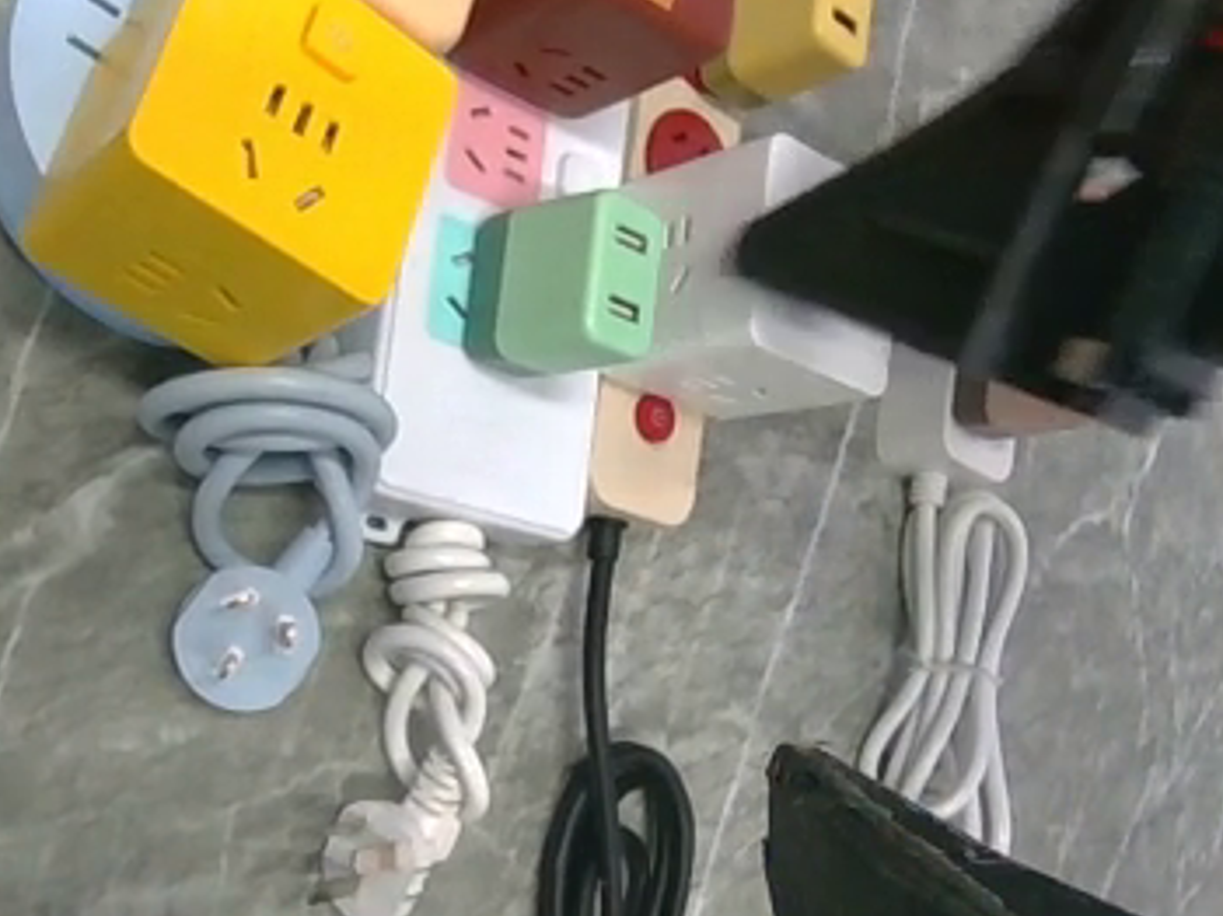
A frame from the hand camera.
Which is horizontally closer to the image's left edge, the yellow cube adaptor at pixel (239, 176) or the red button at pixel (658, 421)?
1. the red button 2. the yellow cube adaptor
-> 2. the yellow cube adaptor
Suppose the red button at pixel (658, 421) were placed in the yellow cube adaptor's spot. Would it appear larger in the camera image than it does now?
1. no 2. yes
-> 2. yes
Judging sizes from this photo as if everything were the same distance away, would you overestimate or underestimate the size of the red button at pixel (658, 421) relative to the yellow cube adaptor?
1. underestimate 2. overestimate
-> 1. underestimate
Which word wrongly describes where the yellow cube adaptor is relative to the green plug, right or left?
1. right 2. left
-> 1. right
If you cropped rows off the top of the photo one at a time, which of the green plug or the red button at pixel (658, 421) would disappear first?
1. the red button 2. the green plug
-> 2. the green plug
